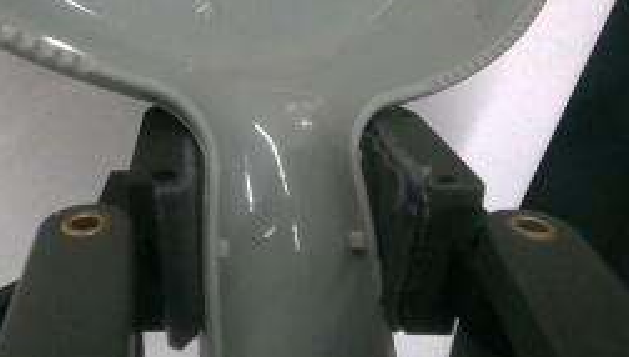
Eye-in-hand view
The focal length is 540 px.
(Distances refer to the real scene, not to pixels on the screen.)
The distance from the point at [123, 56] to the point at [370, 315] is 6.3 cm.
Of the two, the point at [370, 315] and the point at [303, 76], the farther is the point at [303, 76].
Measured from the camera, the farther of the point at [602, 230] and the point at [255, 13] is the point at [602, 230].
